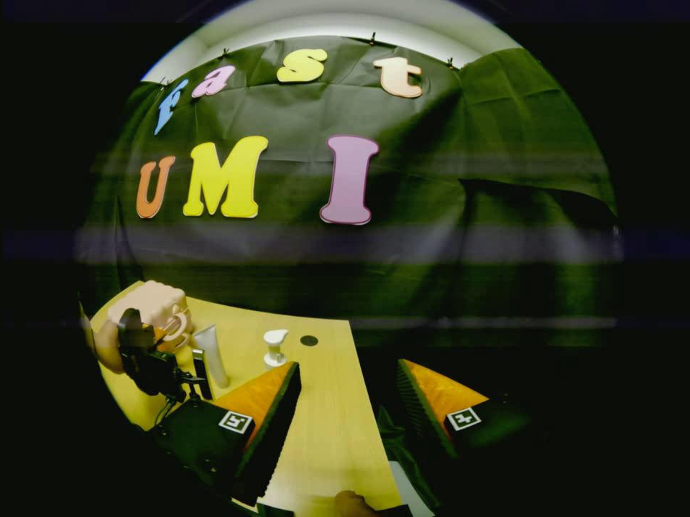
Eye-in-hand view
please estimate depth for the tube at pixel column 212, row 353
14.7 inches.
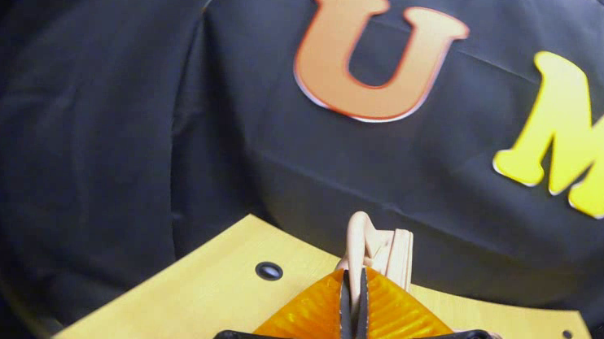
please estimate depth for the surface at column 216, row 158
22.7 inches.
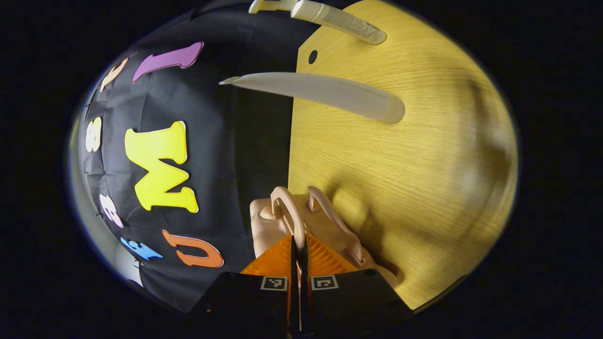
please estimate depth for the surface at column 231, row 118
16.3 inches.
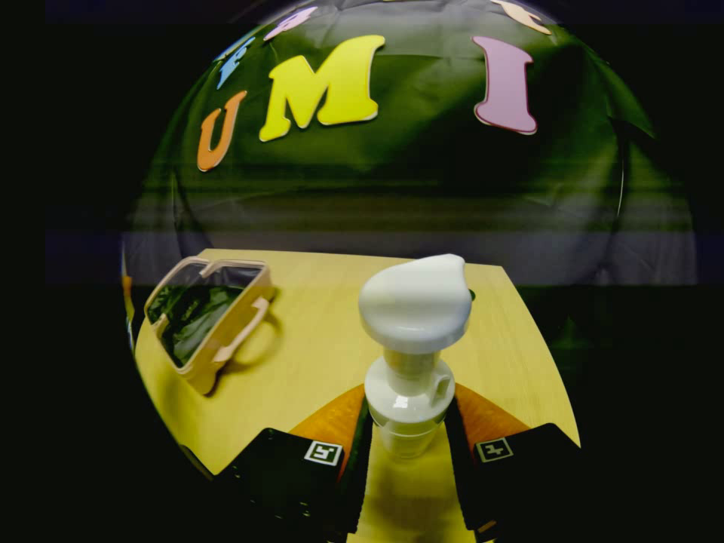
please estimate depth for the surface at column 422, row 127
19.3 inches.
